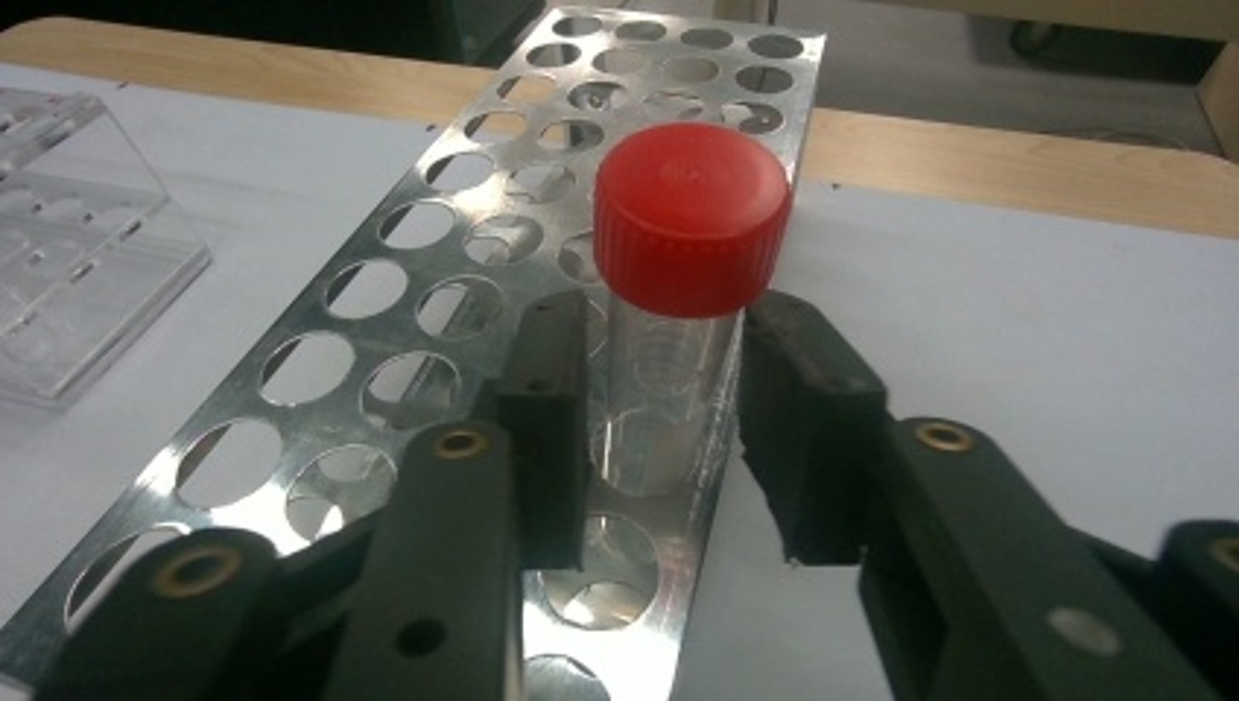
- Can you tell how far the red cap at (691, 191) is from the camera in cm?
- 6.1 centimeters.
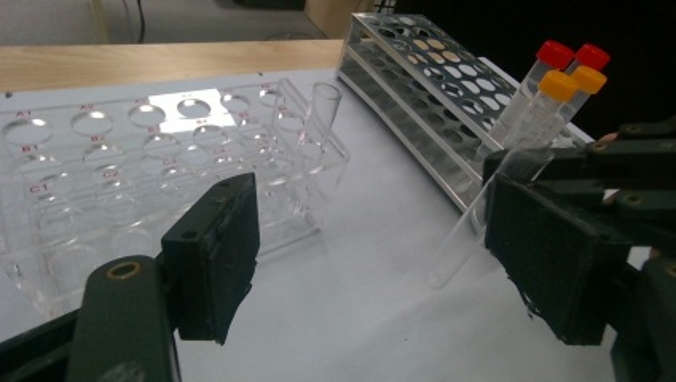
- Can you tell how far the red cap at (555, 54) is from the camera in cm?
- 23.2 centimeters.
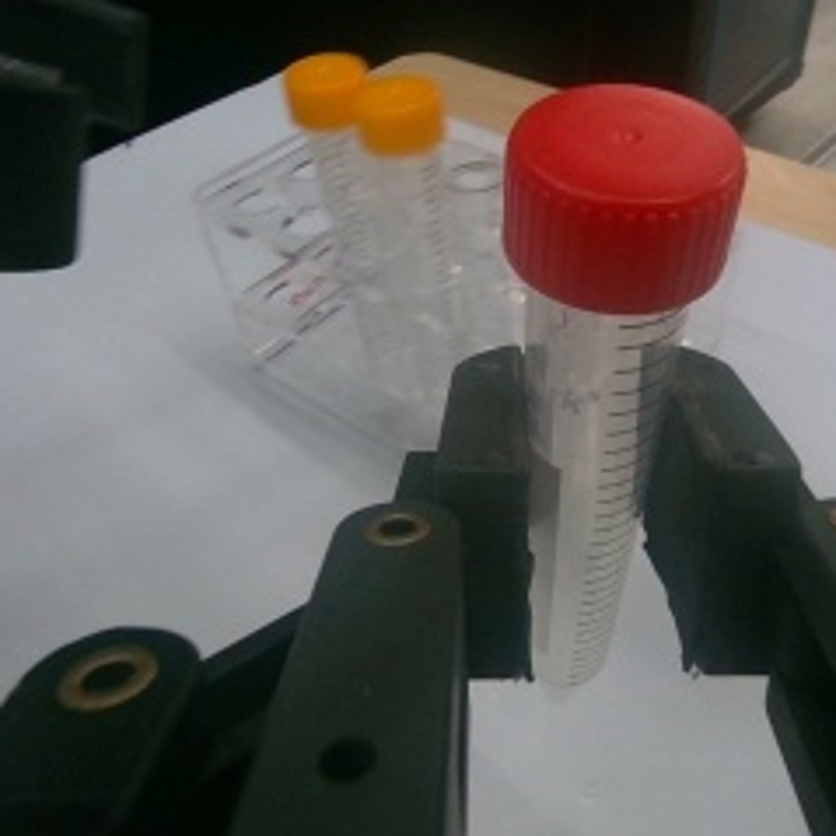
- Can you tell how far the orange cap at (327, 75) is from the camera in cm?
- 18.3 centimeters.
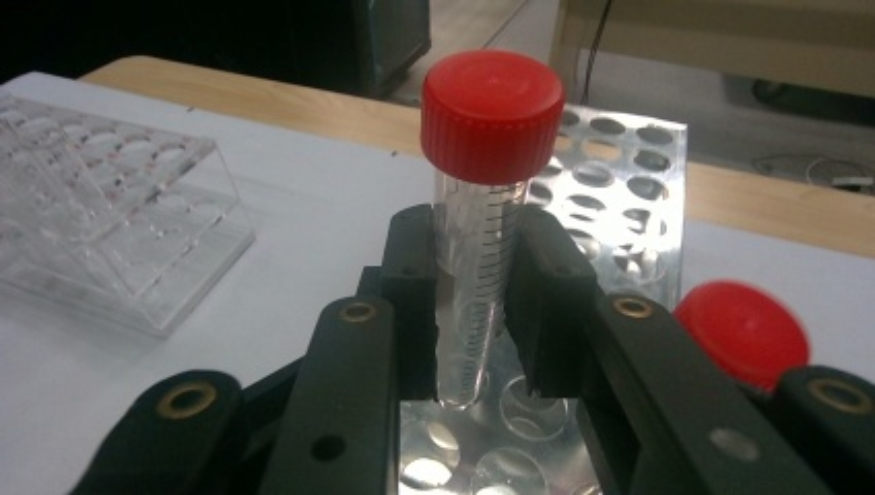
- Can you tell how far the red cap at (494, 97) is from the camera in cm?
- 5.8 centimeters.
